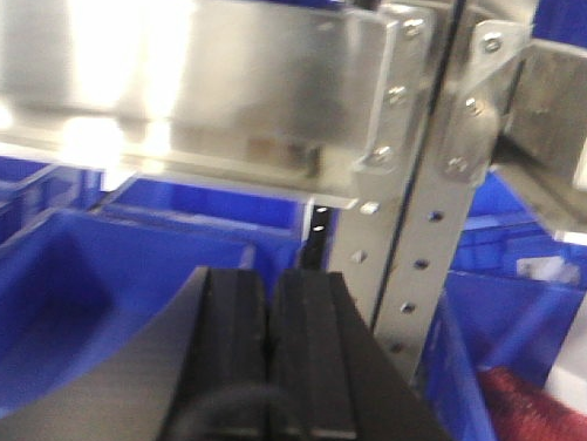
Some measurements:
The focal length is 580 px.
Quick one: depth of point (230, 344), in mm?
about 95 mm
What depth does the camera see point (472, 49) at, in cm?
about 41.5 cm
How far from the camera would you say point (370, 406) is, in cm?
about 8.1 cm
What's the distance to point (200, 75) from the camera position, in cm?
about 29.3 cm
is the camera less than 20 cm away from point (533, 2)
nope
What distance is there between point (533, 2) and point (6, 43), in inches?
about 13.4 in
